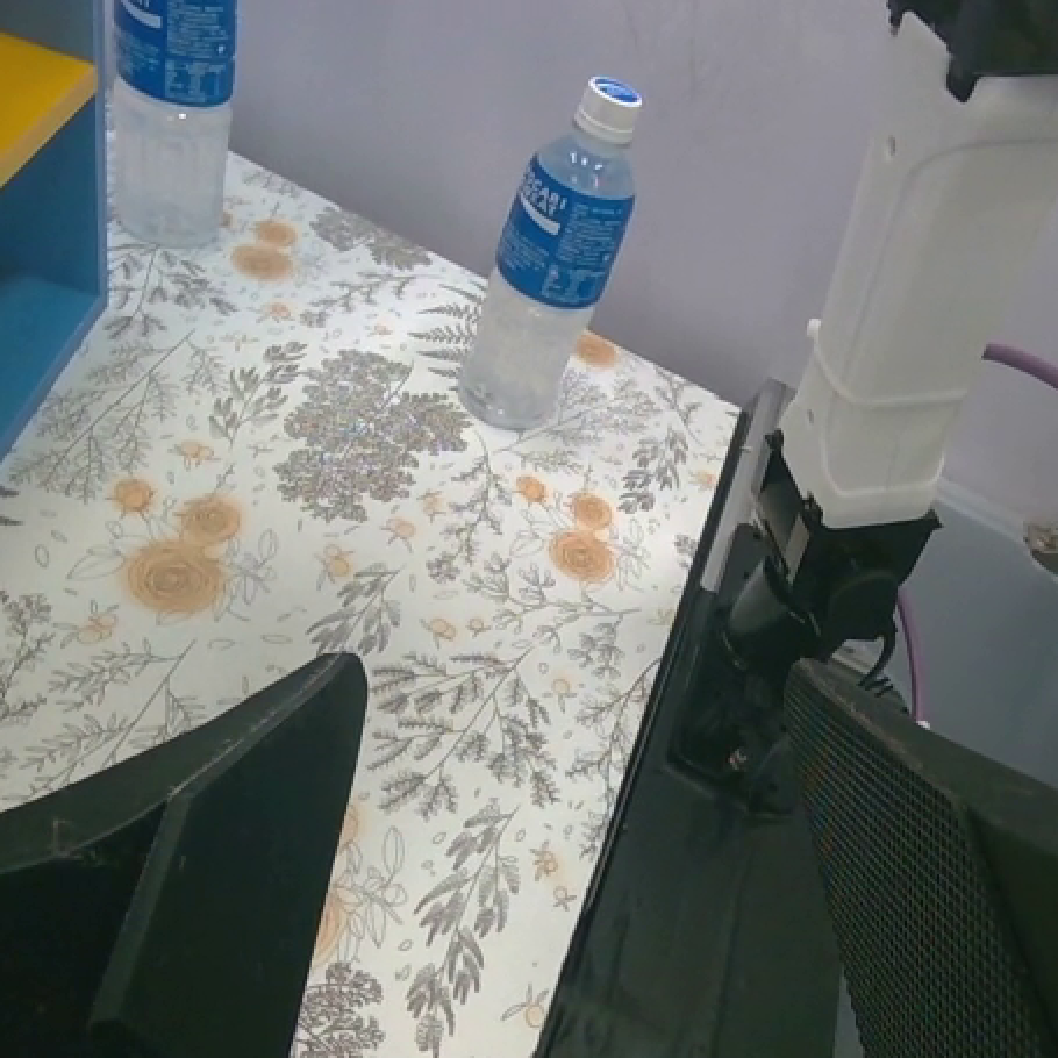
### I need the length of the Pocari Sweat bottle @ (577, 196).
0.210 m

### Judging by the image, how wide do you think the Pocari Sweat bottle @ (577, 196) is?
0.063 m

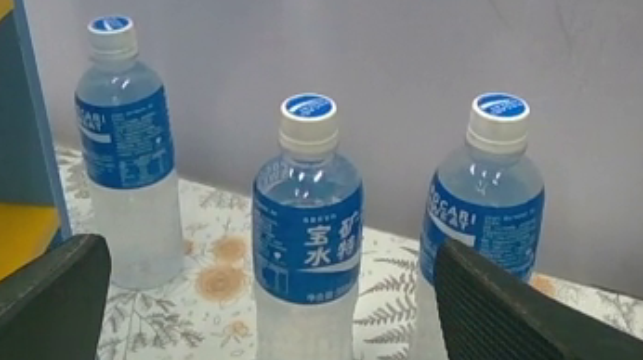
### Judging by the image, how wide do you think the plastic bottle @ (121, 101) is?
0.062 m

